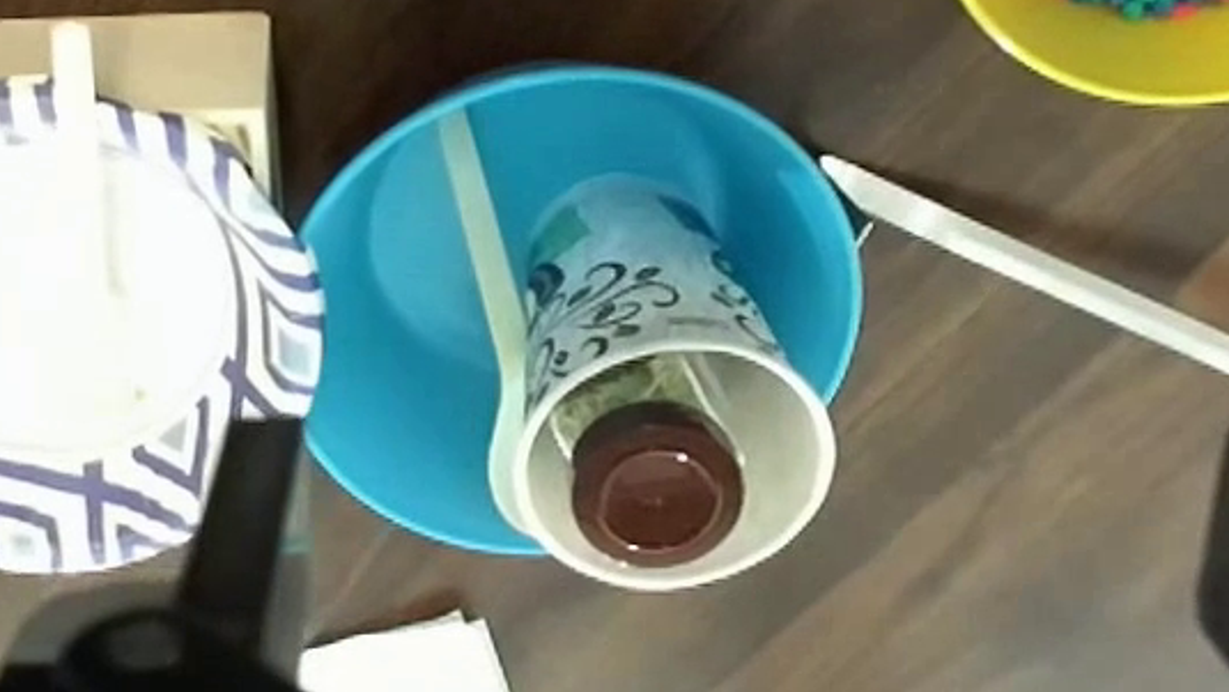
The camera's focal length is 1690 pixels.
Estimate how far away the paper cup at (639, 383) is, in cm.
46.0
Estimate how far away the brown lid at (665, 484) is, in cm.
42.7
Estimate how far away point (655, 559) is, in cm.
43.7
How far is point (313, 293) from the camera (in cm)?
47.9
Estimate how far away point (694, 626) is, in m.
0.674
